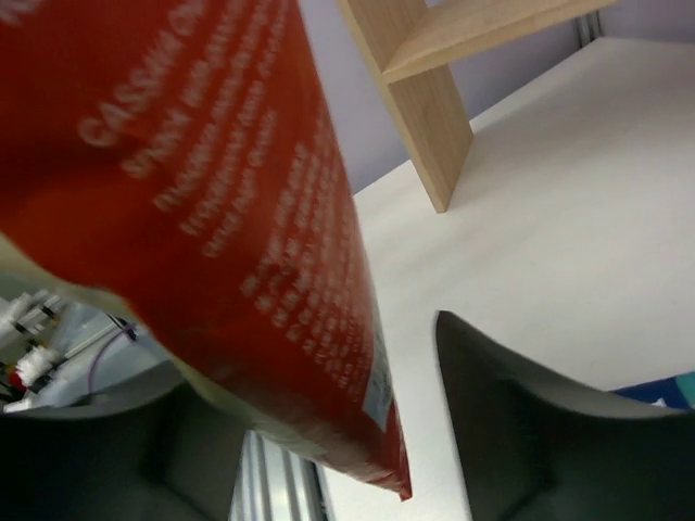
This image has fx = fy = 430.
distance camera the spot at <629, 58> about 66.1 cm
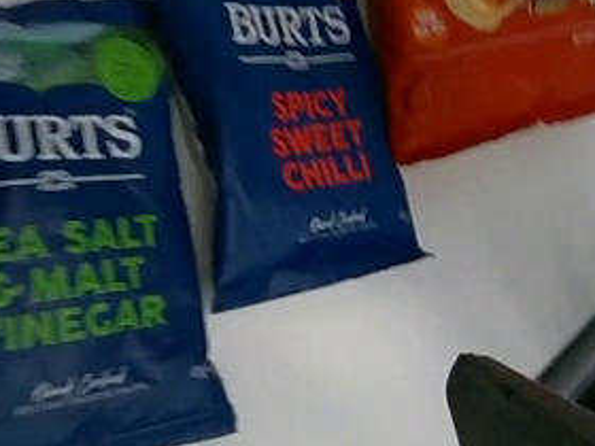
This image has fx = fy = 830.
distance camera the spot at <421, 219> about 46.1 cm
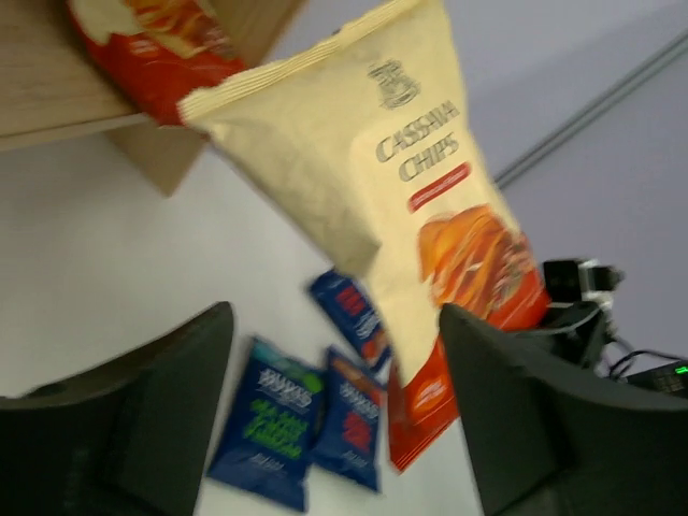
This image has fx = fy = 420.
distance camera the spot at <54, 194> about 51.4 cm
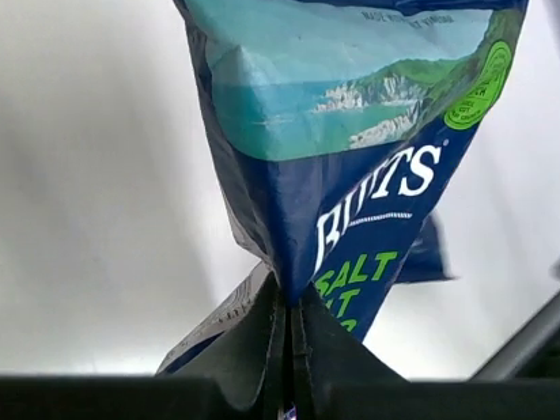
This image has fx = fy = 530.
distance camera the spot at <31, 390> about 3.4 cm
